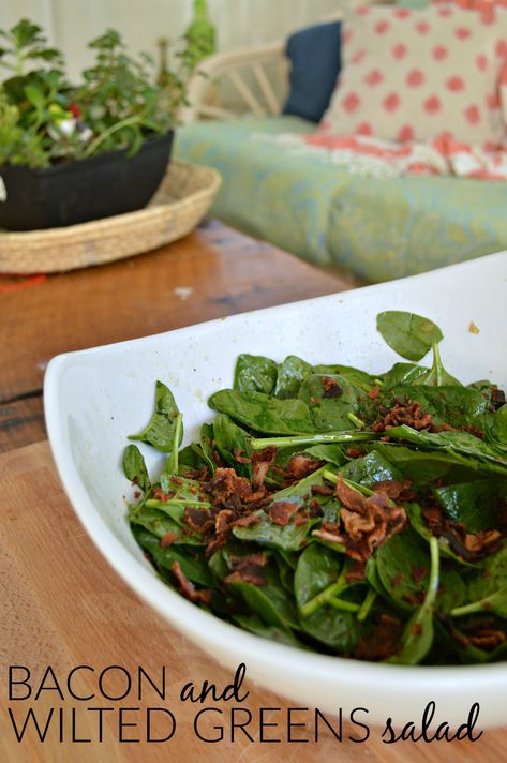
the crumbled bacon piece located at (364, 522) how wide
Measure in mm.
29 millimetres.
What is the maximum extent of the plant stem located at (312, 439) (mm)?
54 millimetres.
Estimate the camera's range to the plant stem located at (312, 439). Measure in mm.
490 millimetres.
